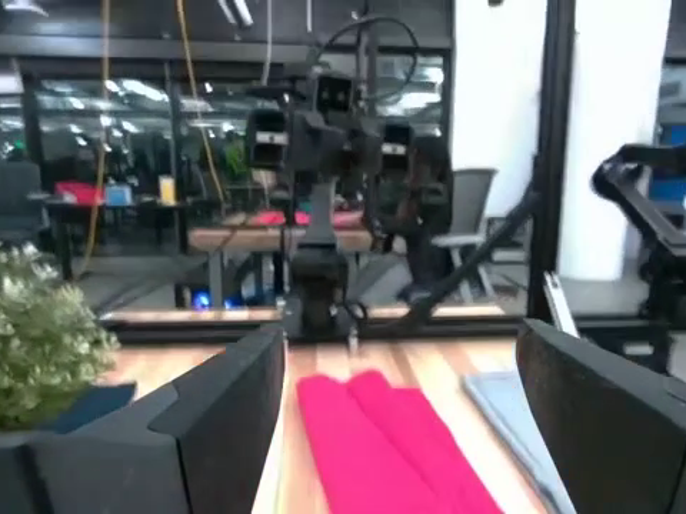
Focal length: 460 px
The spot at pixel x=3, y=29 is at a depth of 4.13 metres.
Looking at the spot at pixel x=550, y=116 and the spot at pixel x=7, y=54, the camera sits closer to the spot at pixel x=550, y=116.
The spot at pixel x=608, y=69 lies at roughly 4.10 metres from the camera.
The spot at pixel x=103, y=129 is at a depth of 4.28 metres.
